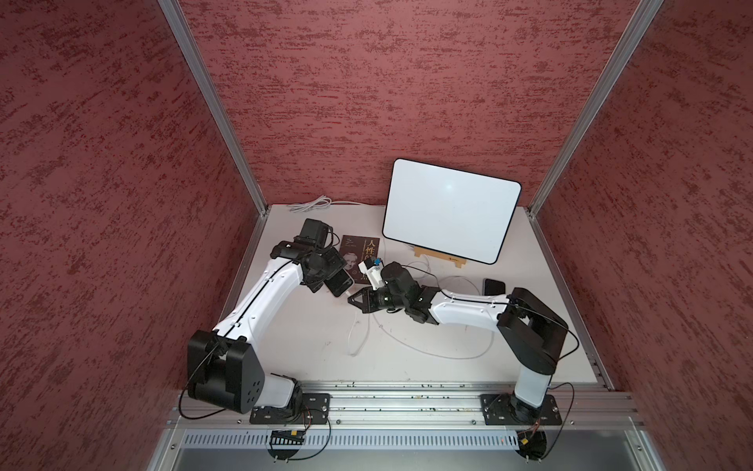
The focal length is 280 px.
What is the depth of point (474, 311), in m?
0.55
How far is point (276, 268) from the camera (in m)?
0.54
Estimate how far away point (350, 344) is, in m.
0.86
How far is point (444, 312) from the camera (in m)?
0.61
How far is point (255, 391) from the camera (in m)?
0.45
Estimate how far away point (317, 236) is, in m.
0.66
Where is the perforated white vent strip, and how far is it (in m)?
(246, 439), 0.711 m
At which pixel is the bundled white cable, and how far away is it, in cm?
(321, 202), 121.8 cm
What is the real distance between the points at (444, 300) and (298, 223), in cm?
77.4
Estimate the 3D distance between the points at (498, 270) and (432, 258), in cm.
24.6
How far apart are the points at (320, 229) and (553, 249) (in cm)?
95.6
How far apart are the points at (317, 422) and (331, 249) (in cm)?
44.6
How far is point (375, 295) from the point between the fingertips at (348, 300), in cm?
11.2
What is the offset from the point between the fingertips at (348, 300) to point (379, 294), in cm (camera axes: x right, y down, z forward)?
8.9, -3.4, -7.4
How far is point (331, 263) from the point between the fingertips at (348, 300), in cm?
13.9
